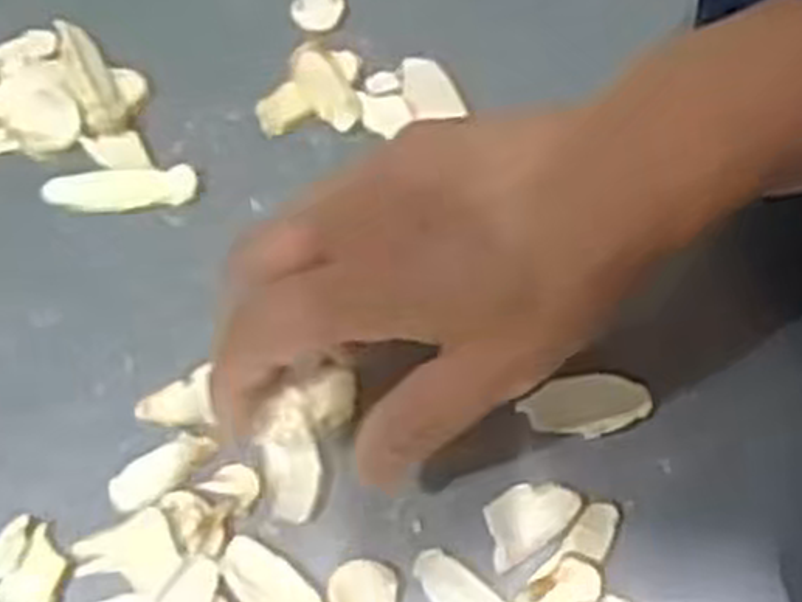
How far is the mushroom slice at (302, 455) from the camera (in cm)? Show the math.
Opposite edges: (333, 364), (275, 521)
Real size ≈ 5.7 cm
Size in pixels = √((333 − 275)² + (521 − 364)²) = 167 px
Focal length ≈ 1220 px
Depth = focal length × real size ÷ size in pixels = 1220 × 5.7 ÷ 167 = 41.6 cm
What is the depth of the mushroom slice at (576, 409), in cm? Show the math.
Opposite edges: (517, 412), (651, 395)
Real size ≈ 4.6 cm
Size in pixels = √((651 − 517)² + (412 − 395)²) = 135 px
Depth = focal length × real size ÷ size in pixels = 1220 × 4.6 ÷ 135 = 41.6 cm
